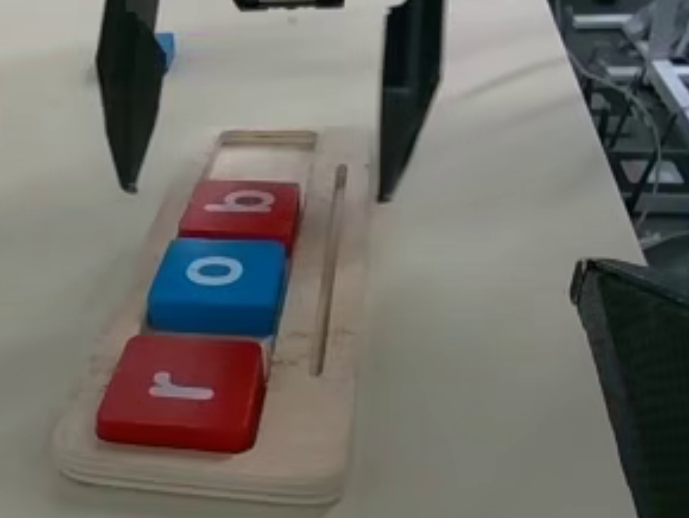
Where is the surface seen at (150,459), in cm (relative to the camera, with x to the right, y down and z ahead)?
(-3.9, 4.1, 18.8)

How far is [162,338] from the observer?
21.2cm

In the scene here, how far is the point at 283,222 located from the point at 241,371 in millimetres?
64

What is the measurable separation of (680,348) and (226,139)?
23.5 cm

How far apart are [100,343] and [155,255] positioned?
0.134ft

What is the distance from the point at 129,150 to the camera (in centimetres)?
27.2

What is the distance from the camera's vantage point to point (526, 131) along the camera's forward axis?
1.088 feet

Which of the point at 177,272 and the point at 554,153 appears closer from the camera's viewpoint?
the point at 177,272

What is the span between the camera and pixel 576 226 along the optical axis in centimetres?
28.1

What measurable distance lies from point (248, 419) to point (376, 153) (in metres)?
0.132

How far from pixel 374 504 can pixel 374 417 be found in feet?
0.083

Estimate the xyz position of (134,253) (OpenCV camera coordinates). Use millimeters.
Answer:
(-60, -2, 262)

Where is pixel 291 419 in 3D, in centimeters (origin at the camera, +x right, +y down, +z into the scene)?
(-1.1, 3.4, 19.7)

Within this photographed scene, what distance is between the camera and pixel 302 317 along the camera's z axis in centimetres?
22.8

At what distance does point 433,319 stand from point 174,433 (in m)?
0.080

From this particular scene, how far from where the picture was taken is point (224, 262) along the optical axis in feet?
0.783

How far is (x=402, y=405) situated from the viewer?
0.213 metres

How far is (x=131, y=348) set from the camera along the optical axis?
0.208 meters

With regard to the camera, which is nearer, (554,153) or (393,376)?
(393,376)

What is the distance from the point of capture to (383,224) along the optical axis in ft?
0.908
